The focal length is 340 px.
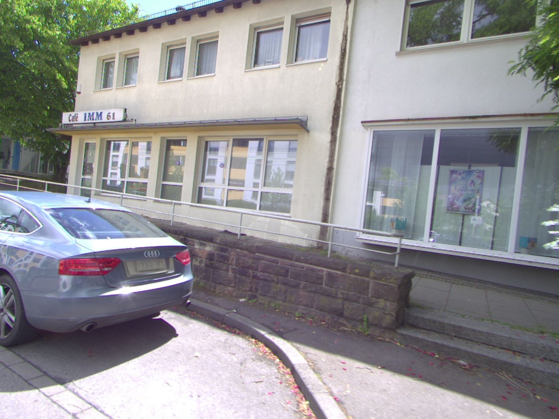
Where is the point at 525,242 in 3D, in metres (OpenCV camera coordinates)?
(4.36, 0.57, 6.28)

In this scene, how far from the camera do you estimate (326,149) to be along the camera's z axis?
832cm

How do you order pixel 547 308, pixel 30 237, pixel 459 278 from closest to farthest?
pixel 30 237 → pixel 547 308 → pixel 459 278

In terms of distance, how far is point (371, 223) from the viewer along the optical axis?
7.92m

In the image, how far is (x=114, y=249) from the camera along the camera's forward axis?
3076mm

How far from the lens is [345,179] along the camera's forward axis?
8223mm

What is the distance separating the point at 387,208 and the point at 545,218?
275 cm

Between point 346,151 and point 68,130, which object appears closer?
point 346,151

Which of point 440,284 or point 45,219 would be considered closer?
point 45,219

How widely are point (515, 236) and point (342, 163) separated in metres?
3.67

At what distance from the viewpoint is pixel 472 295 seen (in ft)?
18.3

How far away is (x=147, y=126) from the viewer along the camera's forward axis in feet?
34.0

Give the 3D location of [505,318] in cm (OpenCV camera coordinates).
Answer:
(290, 135, 450)

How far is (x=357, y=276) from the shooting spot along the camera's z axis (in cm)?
426

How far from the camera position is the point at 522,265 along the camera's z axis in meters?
6.08

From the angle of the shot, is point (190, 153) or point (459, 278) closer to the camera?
point (459, 278)

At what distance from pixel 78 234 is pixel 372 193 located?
6082 mm

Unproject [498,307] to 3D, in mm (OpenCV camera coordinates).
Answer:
(3141, 1355, 5038)

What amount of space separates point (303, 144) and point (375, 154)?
177 centimetres

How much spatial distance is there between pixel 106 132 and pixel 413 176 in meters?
10.1

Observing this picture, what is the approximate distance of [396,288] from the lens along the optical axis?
4.03 metres

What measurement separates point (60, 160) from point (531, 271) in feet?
66.7

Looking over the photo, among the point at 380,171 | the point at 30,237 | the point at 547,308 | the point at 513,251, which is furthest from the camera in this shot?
the point at 380,171
